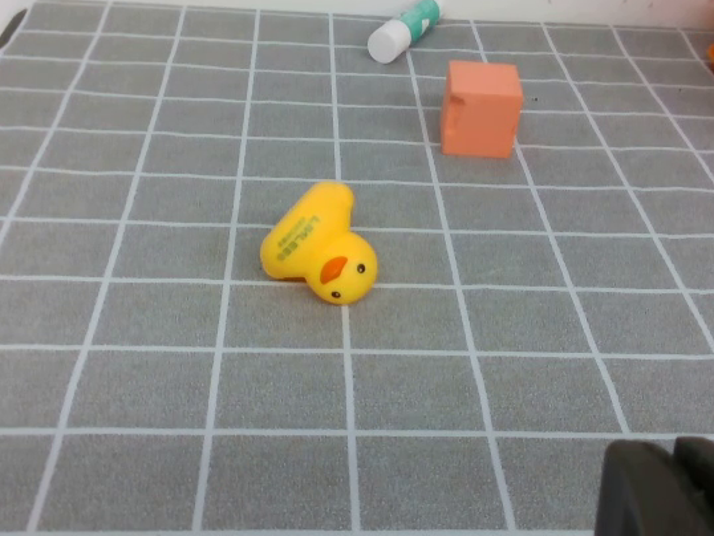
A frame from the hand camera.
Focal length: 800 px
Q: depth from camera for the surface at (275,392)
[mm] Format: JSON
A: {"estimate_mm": 292}
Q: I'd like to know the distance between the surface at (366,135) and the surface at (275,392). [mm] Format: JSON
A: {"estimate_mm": 194}
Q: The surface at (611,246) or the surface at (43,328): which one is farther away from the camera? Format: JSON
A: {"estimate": "surface at (611,246)"}
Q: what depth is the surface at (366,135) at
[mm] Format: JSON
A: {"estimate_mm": 442}
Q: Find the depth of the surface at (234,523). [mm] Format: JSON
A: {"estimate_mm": 248}
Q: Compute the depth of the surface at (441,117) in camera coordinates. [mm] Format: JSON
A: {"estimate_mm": 442}
